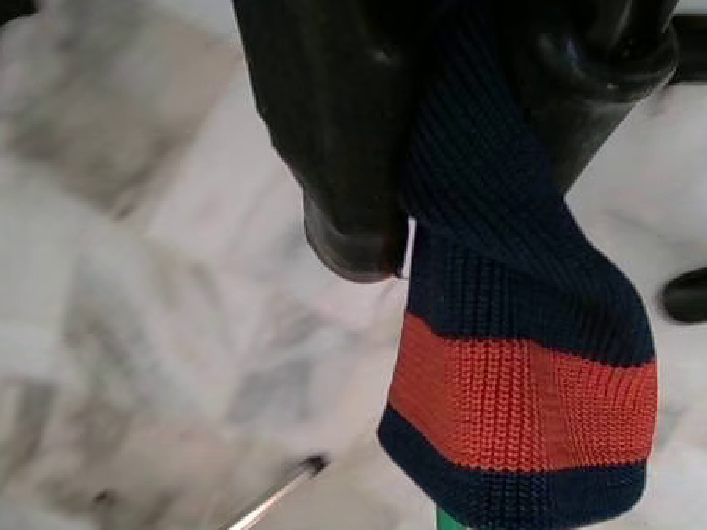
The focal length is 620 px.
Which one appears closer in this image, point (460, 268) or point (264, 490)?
point (460, 268)

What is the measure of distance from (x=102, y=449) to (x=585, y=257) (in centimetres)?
118.9

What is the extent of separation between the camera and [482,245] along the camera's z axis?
0.062 metres

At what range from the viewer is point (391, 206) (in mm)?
74

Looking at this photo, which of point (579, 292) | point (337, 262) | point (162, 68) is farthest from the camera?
point (162, 68)

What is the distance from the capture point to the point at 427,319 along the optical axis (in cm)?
6.8

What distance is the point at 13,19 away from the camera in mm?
883

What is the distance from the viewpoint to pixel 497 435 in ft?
0.206

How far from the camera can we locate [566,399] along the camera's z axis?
65mm

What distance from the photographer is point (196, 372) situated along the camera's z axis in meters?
1.011

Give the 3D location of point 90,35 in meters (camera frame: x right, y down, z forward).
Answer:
(-0.371, -0.322, 0.928)

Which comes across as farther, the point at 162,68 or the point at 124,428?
the point at 124,428

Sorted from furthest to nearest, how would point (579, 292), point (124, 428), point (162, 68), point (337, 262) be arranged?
point (124, 428)
point (162, 68)
point (337, 262)
point (579, 292)

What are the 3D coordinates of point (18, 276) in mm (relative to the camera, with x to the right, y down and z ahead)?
(-543, 20, 1036)

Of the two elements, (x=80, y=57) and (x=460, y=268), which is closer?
(x=460, y=268)

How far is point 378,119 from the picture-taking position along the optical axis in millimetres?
64

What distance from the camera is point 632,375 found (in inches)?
2.66

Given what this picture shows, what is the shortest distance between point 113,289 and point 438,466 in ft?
3.318

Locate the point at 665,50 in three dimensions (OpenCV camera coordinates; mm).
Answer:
(31, -22, 64)

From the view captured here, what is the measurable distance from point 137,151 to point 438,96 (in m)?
0.949

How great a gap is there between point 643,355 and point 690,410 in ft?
2.903

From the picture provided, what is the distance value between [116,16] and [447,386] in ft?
3.224

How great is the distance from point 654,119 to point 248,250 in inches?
22.07
